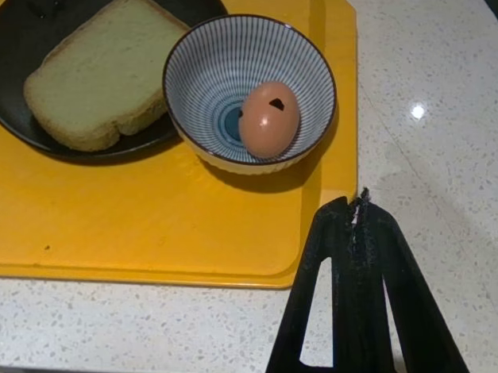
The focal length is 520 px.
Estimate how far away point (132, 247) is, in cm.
37.1
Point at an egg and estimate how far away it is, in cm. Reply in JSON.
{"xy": [270, 111], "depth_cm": 34.2}
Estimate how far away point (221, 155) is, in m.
0.329
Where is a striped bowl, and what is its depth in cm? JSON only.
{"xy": [241, 51], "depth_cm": 36.6}
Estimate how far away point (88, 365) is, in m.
0.346
